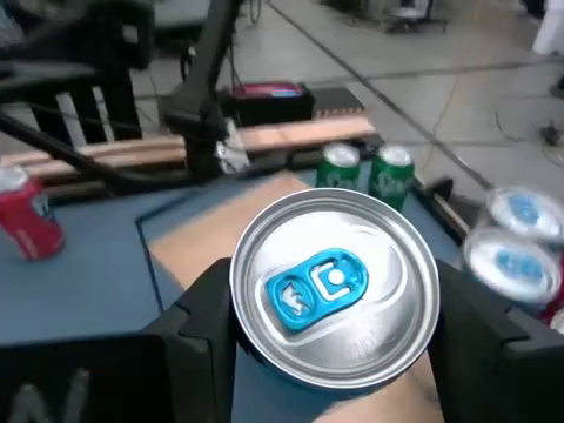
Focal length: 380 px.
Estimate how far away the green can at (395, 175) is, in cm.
58.3
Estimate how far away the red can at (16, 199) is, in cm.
49.8
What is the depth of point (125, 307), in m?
0.491
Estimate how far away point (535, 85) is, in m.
3.344
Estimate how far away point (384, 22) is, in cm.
438.6
